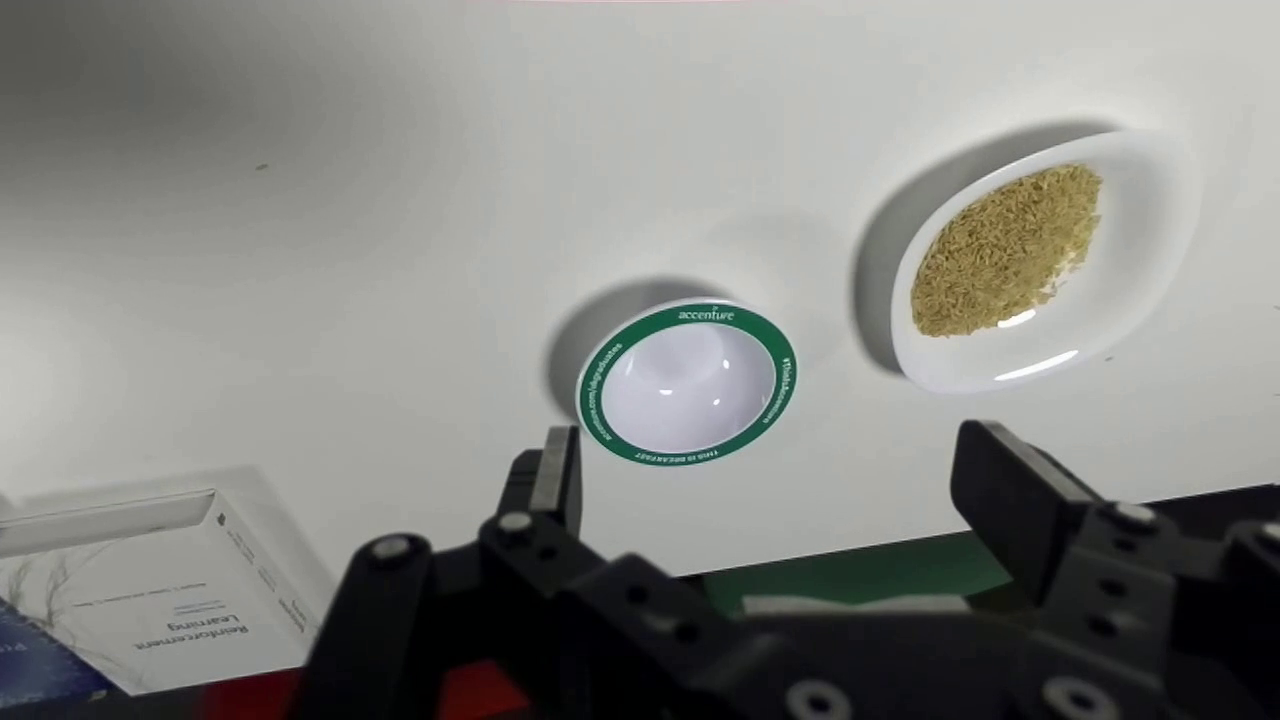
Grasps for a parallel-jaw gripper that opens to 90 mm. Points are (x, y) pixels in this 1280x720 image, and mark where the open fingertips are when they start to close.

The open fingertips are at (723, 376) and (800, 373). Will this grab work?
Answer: Yes

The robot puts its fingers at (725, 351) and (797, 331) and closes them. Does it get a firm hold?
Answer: Yes

